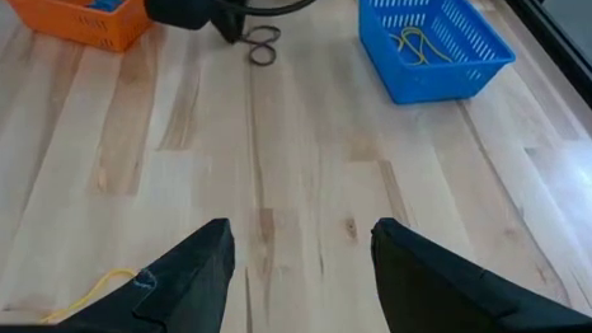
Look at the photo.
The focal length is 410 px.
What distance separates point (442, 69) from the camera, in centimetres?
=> About 38.5 centimetres.
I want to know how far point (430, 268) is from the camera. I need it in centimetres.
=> About 7.9 centimetres.
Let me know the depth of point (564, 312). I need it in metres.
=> About 0.065 metres.
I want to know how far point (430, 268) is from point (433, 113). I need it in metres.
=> About 0.367 metres.
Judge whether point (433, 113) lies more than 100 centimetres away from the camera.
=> No.
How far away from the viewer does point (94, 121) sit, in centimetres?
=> About 37.9 centimetres.
